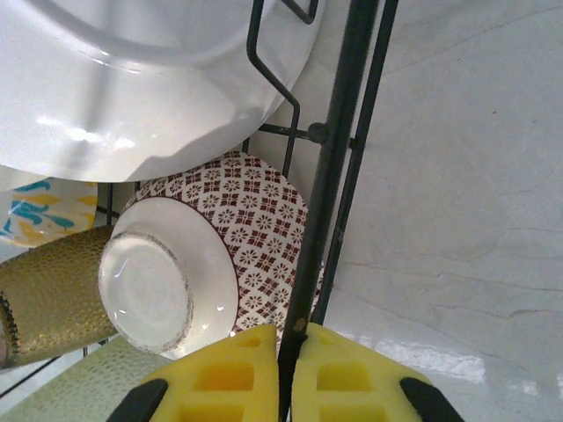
Euclidean the red-brown patterned bowl @ (220, 255)–the spot at pixel (415, 291) (mm): 105
Euclidean the spot at pixel (102, 141)–the spot at pixel (84, 42) (mm): 32
Euclidean the spot at pixel (494, 154)–the spot at pixel (460, 280) (mm): 61
Euclidean the spot at pixel (431, 278)–the spot at pixel (313, 372) (mm): 127
depth at the spot at pixel (313, 372) (mm): 67
the red-brown patterned bowl @ (220, 255) distance to camera (mm): 136
sensor-to-spot at pixel (102, 141) distance (mm): 116
